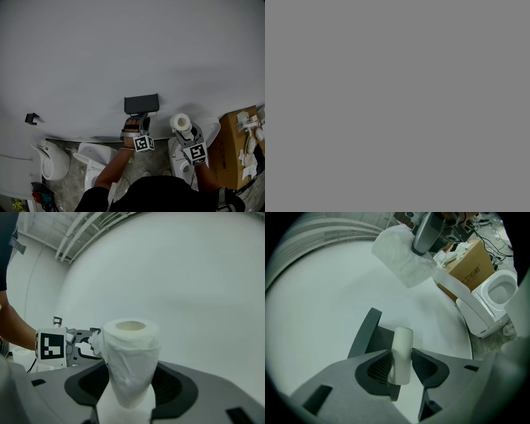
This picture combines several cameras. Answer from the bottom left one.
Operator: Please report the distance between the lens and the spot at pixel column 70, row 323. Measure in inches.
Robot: Roughly 25.7 in.
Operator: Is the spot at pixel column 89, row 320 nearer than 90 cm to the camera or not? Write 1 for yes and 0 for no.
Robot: 1
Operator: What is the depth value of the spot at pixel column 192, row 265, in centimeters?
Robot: Approximately 25.2 cm.
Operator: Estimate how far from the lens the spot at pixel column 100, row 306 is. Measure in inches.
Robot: I'd say 17.6 in.
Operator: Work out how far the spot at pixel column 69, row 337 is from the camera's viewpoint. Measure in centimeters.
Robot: It's roughly 16.1 cm from the lens.
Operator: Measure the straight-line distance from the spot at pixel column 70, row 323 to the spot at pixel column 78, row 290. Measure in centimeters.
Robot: Looks like 34.9 cm.
